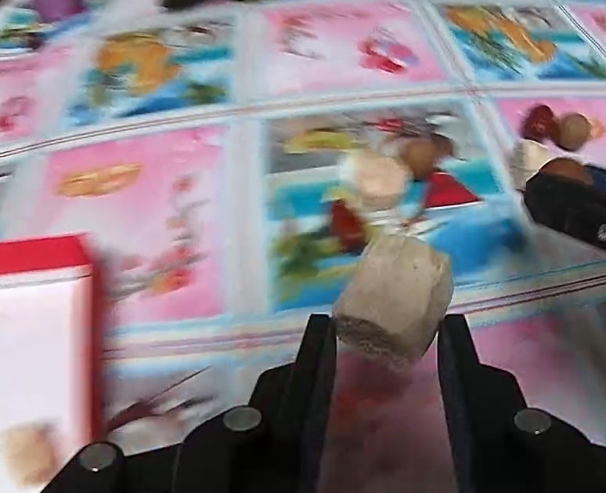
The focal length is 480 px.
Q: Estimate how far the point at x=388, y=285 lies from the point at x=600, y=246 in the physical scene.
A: Roughly 6.5 cm.
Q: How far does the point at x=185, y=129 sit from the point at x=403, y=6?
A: Roughly 21.6 cm.
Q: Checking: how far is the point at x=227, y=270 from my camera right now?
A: Roughly 22.0 cm.
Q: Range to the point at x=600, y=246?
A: Roughly 12.0 cm.
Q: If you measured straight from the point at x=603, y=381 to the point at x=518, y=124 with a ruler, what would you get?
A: Roughly 16.5 cm.
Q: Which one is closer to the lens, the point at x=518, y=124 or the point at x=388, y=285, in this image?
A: The point at x=388, y=285.
